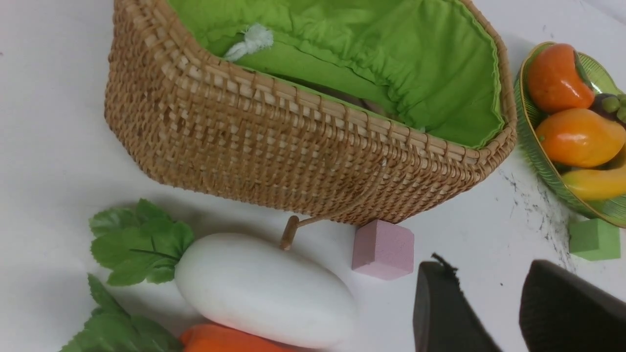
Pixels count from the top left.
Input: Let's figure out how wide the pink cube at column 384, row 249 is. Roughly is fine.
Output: 5 cm wide.
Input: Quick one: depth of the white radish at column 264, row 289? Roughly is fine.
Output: Somewhere near 27 cm.
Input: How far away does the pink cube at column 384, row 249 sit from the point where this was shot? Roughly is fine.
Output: Approximately 34 cm.
